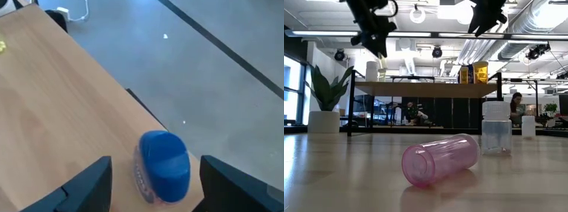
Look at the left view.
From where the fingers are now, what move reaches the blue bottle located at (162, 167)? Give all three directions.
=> Right by 0.4 in, down by 2.0 in, forward by 3.3 in.
